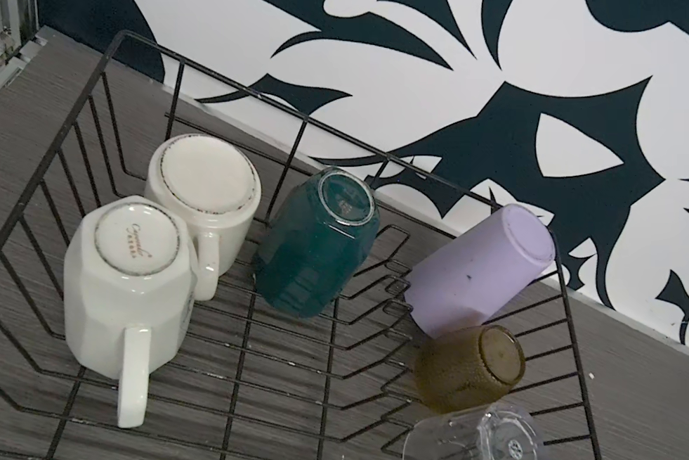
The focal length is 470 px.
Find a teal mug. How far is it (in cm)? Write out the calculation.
Location: (311, 252)
Edges: (270, 303), (362, 181)
Size in the image = √((362 − 270)² + (303 − 181)²) = 153 px
True size ≈ 12.5 cm
Distance from the camera = focal length × true size / size in the image = 470 × 12.5 / 153 = 38.4 cm
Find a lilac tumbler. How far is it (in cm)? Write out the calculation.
Location: (480, 270)
Edges: (413, 317), (546, 228)
Size in the image = √((546 − 413)² + (317 − 228)²) = 160 px
True size ≈ 14.2 cm
Distance from the camera = focal length × true size / size in the image = 470 × 14.2 / 160 = 41.7 cm
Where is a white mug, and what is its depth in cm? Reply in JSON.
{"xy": [204, 185], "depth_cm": 33.4}
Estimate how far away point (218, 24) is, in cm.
48.4
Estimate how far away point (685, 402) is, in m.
0.657
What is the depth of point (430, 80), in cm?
49.8
